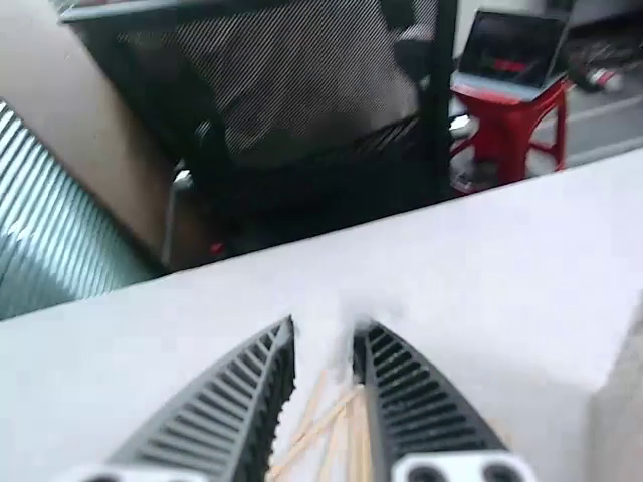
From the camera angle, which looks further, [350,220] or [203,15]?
[350,220]

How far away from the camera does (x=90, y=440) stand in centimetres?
35.3

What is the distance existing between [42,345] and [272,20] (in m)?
0.44

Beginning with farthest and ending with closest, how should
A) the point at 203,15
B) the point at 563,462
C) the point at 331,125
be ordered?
the point at 331,125
the point at 203,15
the point at 563,462

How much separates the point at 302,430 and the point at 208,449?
26.1 cm

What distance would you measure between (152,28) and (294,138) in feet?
0.76

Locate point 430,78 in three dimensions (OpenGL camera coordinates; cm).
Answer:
(15.0, 22.7, -63.2)

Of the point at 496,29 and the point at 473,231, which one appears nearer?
the point at 473,231

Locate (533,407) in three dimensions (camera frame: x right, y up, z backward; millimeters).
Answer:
(143, -112, -308)

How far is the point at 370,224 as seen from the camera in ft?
1.54

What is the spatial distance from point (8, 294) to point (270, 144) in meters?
0.44

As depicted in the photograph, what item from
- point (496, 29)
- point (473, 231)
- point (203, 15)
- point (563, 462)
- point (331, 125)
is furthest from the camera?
point (496, 29)

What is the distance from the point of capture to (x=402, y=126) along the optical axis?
68.4 cm

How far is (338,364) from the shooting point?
35.7cm

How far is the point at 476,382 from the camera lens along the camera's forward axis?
1.073 ft

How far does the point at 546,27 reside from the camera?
1.09m

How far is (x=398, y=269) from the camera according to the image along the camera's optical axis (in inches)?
16.46

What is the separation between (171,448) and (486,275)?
1.171 feet

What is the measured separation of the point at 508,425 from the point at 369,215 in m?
0.51

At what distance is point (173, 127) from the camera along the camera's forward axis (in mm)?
628

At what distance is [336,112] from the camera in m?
0.66

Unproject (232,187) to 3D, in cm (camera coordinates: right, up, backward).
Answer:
(-14.0, 8.6, -70.8)

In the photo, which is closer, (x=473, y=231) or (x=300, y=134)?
(x=473, y=231)
